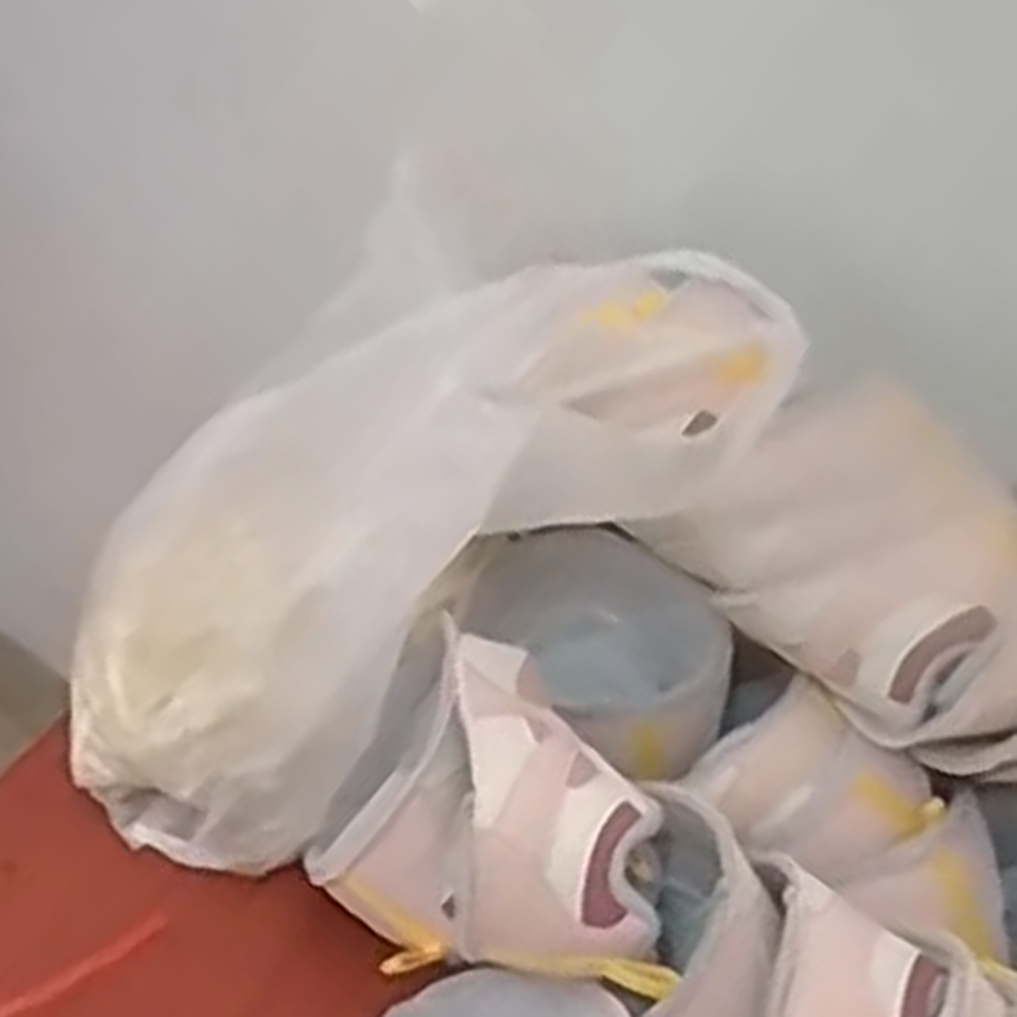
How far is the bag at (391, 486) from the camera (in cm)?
60.4
